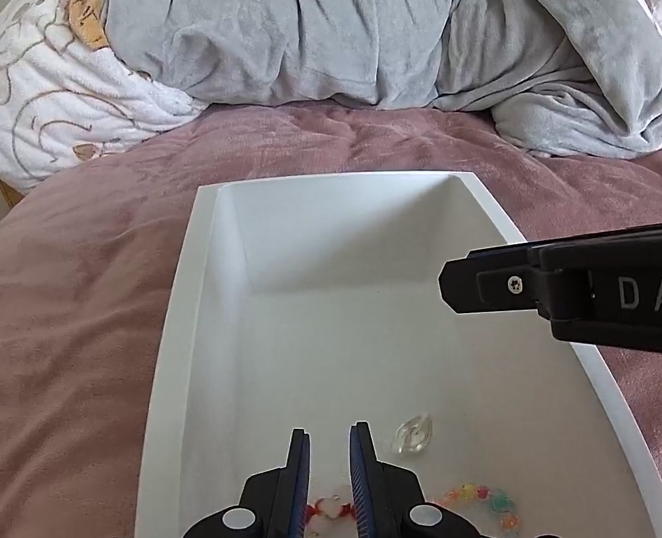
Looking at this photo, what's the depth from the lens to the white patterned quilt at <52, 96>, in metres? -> The white patterned quilt at <52, 96> sits about 0.427 m away.
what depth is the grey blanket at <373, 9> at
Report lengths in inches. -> Roughly 19.3 in from the viewpoint.
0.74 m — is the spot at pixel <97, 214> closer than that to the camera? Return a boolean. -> True
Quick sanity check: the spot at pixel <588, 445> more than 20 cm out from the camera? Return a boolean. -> False
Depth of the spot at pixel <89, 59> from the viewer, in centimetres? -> 41.1 cm.
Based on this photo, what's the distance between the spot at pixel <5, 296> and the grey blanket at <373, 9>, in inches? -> 21.9 in or so.
